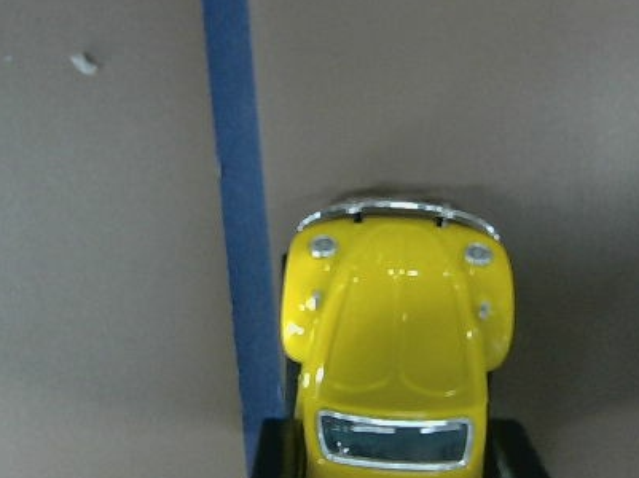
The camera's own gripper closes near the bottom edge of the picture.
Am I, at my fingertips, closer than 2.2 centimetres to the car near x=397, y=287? no
